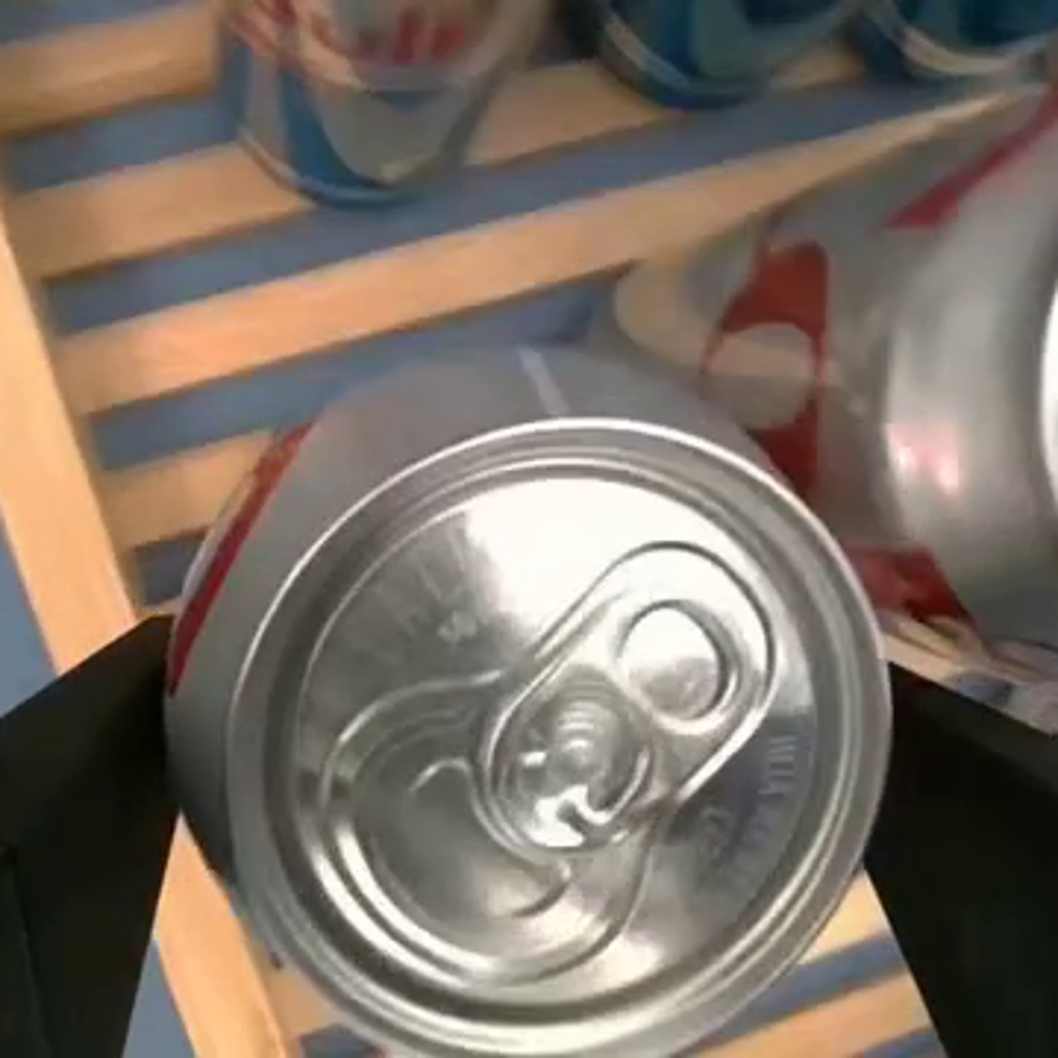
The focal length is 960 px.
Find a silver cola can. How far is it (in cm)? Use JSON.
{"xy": [530, 718], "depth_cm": 7.2}
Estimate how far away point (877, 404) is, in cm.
8.7
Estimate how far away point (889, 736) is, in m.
0.075
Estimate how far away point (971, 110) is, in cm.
20.4
